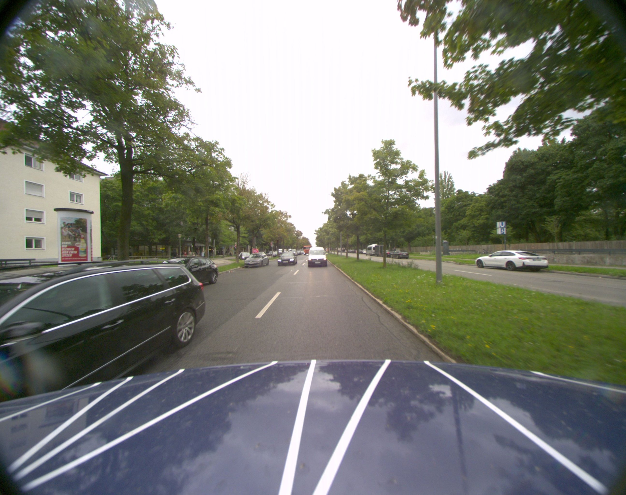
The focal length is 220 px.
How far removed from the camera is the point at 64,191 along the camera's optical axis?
2624cm

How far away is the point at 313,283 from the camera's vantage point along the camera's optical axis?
10666 mm

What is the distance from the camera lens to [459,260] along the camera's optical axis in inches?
980

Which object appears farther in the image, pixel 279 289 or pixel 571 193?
pixel 571 193

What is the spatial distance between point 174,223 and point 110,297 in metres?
43.1

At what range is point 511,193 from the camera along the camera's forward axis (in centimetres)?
3785

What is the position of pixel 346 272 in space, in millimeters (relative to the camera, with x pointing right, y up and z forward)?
(1979, -1350, 13407)

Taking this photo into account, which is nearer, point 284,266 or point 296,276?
point 296,276

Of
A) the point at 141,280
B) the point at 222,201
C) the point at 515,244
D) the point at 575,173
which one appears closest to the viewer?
the point at 141,280

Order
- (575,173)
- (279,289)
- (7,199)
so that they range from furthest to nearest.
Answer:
1. (575,173)
2. (7,199)
3. (279,289)

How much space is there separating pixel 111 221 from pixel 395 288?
45.6 meters

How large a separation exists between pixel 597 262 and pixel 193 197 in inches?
1030

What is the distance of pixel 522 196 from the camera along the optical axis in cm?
3777

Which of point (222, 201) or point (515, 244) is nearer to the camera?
point (222, 201)

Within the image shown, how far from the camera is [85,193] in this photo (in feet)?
94.2

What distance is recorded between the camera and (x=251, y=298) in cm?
788

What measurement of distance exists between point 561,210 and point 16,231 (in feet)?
233

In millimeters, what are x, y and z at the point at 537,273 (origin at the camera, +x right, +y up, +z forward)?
(14703, -1560, 14474)

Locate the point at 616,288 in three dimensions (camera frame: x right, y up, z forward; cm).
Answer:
(1227, -155, 892)

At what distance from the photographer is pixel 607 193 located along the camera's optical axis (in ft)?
81.8

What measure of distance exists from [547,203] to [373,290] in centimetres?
4624

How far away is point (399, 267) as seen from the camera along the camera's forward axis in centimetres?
1468

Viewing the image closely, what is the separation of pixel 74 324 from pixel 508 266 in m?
21.1
